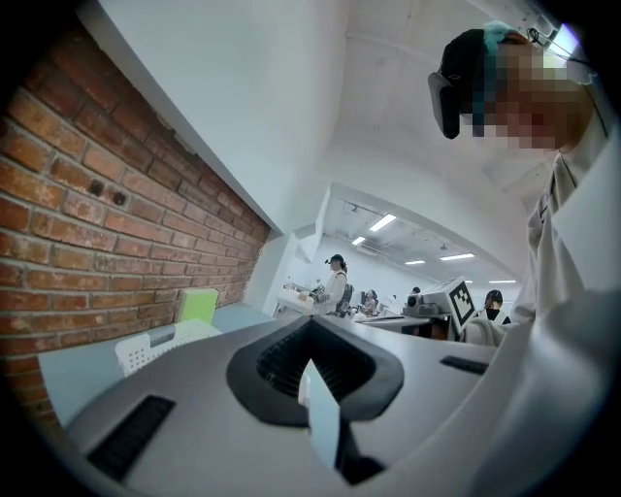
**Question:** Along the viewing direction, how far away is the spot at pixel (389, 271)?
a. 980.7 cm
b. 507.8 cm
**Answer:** b

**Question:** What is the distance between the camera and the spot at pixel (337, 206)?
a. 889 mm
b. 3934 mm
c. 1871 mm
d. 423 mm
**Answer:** b

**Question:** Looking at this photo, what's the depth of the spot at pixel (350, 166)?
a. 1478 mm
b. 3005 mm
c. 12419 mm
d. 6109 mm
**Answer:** a

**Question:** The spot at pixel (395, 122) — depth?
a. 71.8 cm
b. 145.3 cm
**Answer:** b

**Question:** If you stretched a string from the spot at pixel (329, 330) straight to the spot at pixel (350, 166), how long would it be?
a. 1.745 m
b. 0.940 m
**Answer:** a

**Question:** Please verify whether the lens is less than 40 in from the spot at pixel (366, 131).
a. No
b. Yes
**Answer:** a

